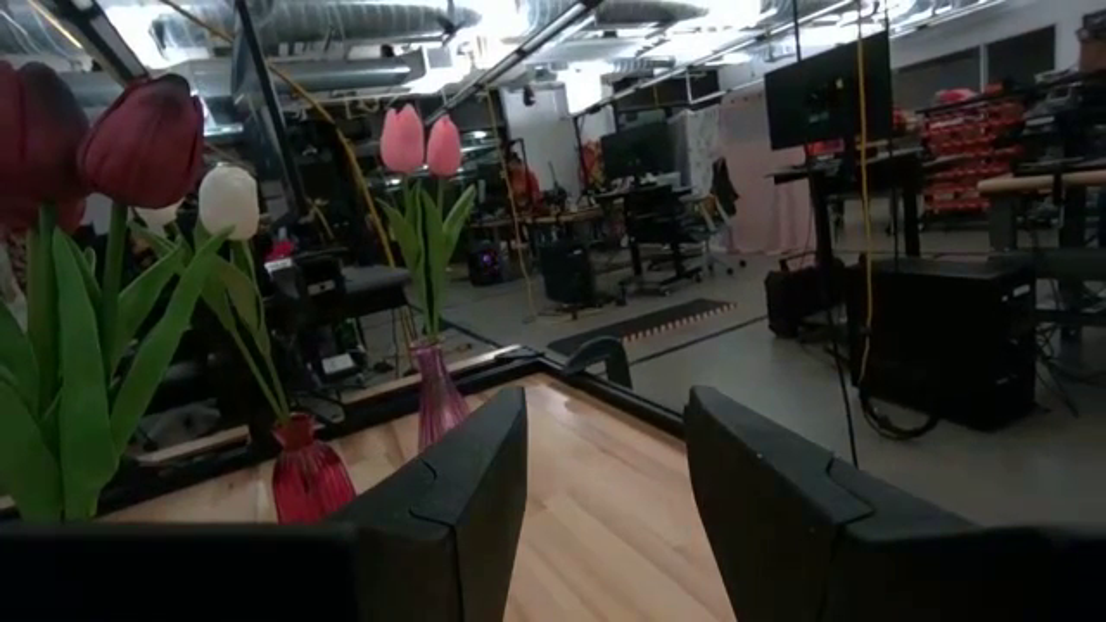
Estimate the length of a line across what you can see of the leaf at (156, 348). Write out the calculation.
True size ≈ 8.0 cm
Edge pixels: (113, 436), (213, 237)
Size in the image = sqrt((213 - 113)^2 + (436 - 237)^2) = 223 px
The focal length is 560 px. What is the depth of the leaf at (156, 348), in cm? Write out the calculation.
Depth = focal length * true size / size in the image = 560 * 8.0 / 223 = 20.1 cm
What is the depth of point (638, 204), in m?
4.840
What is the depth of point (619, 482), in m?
0.490
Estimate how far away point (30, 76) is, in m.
0.183
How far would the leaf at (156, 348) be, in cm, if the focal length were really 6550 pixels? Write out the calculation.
Depth = focal length * true size / size in the image = 6550 * 8.0 / 223 = 235.0 cm
